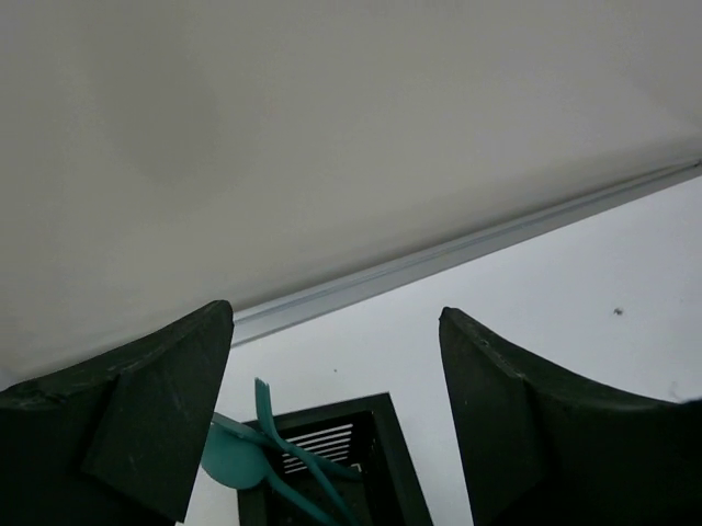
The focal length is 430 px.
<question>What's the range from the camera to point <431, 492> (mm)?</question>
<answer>373</answer>
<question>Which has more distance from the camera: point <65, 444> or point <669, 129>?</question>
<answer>point <669, 129></answer>
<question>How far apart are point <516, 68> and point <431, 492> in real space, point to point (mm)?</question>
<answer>415</answer>
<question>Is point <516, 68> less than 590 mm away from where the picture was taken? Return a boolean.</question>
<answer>true</answer>
